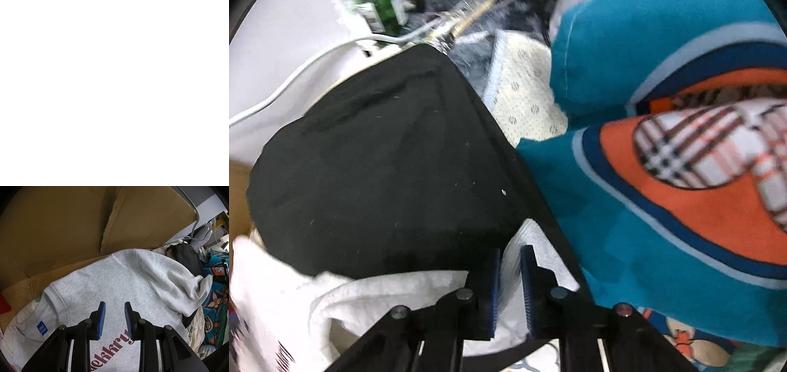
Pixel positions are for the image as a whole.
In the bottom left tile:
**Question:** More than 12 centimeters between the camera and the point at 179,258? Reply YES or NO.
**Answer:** YES.

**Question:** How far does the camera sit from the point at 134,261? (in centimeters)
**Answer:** 20.2 centimeters.

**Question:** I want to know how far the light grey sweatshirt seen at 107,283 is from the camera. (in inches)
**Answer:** 7.6 inches.

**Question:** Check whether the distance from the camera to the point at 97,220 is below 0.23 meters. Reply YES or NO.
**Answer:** YES.

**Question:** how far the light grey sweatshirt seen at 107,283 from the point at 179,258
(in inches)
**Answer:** 9.7 inches.

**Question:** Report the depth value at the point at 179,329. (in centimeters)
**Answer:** 22.0 centimeters.

